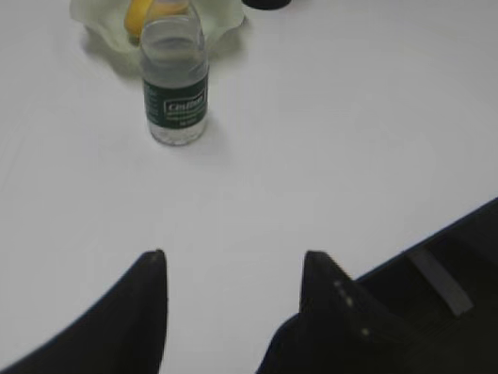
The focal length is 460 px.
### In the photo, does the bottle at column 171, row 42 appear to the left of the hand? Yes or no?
yes

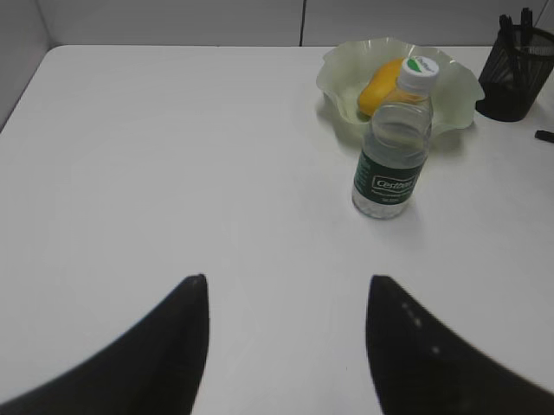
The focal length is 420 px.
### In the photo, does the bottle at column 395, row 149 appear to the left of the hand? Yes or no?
no

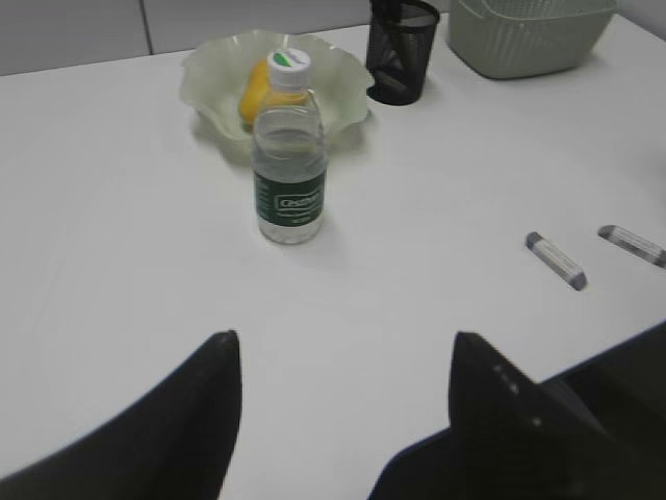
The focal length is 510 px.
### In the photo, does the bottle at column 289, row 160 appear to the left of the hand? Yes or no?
yes

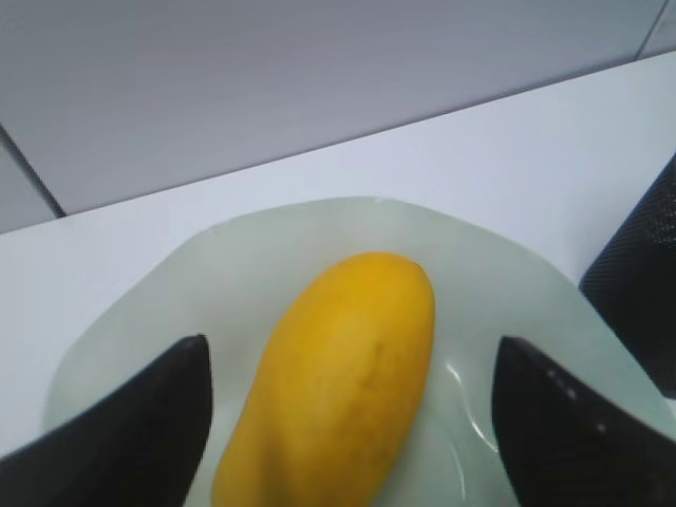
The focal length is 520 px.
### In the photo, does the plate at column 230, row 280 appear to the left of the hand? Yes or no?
yes

